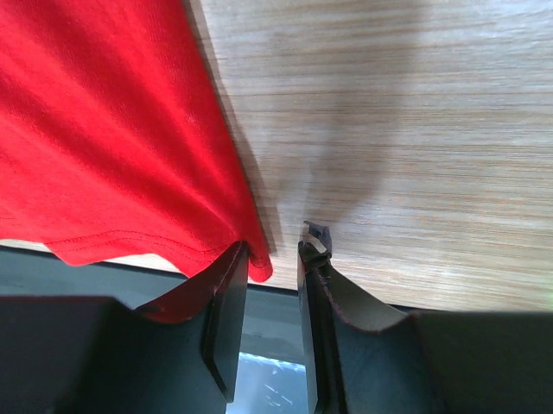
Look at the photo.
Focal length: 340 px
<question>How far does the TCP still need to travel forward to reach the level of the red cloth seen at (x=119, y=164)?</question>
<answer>about 0.015 m</answer>
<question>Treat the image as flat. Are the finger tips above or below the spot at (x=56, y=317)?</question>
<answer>above</answer>
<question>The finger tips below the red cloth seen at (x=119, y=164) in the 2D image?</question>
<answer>yes</answer>
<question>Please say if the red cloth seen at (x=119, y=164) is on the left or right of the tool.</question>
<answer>left</answer>
